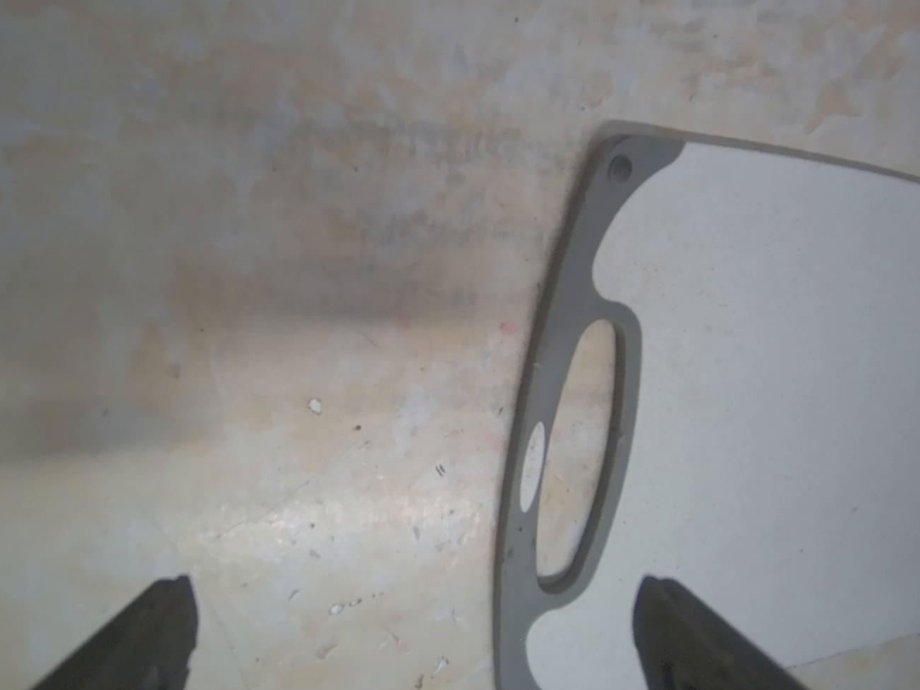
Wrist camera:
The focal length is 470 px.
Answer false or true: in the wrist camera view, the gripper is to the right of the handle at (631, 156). false
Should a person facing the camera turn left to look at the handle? yes
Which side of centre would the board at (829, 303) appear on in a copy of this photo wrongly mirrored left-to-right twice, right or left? right
